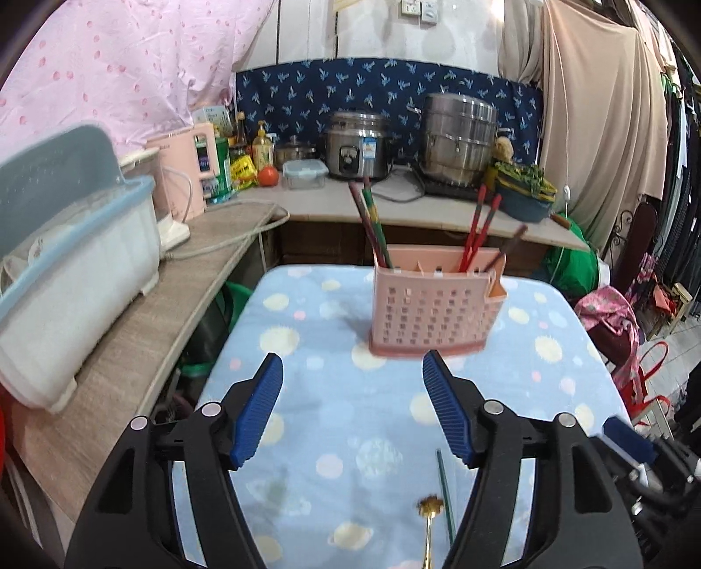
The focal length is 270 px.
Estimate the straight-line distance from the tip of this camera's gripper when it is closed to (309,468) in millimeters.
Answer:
207

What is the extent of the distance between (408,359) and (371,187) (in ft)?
2.270

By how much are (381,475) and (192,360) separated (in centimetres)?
49.3

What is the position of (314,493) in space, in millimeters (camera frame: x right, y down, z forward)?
(-39, 221, 218)

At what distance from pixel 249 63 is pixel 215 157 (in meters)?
0.797

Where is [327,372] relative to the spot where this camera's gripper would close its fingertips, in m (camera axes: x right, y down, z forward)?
(-0.032, 0.086, 0.222)

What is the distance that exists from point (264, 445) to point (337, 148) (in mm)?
899

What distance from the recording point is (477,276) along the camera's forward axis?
11.40 inches

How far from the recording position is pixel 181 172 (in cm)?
49.2

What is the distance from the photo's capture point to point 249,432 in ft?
0.237

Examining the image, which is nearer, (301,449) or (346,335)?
(301,449)

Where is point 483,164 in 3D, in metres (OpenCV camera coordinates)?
(0.460, -0.416, 0.795)

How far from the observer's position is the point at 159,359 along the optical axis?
0.269 metres

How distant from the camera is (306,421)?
29.1cm

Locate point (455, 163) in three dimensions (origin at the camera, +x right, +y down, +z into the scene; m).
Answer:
(0.346, -0.398, 0.785)

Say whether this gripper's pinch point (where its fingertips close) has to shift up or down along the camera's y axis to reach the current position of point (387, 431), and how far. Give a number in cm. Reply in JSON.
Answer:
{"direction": "down", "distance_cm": 14.0}

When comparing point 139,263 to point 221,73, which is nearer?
point 139,263

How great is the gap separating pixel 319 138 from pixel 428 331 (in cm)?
108.4

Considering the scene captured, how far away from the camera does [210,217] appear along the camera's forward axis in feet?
2.014

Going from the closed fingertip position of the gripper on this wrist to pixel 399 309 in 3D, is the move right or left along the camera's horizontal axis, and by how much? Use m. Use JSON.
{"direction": "right", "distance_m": 0.059}

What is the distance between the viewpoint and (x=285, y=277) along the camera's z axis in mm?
530

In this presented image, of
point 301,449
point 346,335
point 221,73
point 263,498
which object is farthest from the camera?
point 221,73

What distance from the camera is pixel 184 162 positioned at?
1.716 ft

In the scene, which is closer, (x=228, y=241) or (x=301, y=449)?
(x=301, y=449)

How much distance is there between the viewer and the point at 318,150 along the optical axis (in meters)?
1.093

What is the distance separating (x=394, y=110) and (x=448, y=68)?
1.106 ft

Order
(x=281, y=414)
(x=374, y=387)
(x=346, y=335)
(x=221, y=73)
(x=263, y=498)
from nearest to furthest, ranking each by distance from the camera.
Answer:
(x=263, y=498), (x=281, y=414), (x=374, y=387), (x=346, y=335), (x=221, y=73)
